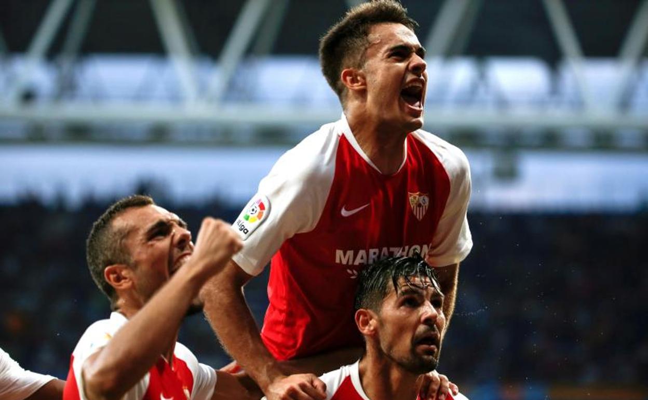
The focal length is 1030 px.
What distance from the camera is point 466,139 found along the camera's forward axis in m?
17.7

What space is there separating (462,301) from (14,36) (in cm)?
931

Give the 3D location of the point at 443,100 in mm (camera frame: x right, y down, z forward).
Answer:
(1980, -1660, 17109)

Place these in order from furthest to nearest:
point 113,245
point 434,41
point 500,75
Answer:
point 500,75 → point 434,41 → point 113,245

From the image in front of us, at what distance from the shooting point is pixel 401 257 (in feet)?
14.5

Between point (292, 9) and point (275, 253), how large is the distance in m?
14.1

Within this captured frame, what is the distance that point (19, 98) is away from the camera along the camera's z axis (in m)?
16.0

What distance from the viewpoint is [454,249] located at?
191 inches

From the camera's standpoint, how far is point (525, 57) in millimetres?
18594

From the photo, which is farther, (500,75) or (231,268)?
(500,75)

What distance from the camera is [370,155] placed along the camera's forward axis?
4.43 metres

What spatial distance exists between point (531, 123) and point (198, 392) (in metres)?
12.4

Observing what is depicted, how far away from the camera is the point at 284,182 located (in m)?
4.24

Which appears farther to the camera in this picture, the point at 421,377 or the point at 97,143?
the point at 97,143

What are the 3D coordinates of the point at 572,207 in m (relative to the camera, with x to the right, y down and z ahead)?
(5.22, 0.16, 21.66)

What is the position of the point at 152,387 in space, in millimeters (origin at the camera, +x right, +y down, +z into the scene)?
(-666, 728, 4008)

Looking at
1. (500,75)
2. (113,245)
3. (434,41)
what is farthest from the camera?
(500,75)

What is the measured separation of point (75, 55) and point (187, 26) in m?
2.32

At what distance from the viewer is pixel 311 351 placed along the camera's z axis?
461cm

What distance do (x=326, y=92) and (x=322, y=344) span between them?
1261 cm

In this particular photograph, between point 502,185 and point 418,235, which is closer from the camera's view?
point 418,235

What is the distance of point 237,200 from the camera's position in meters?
21.3

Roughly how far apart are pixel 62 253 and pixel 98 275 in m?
16.5
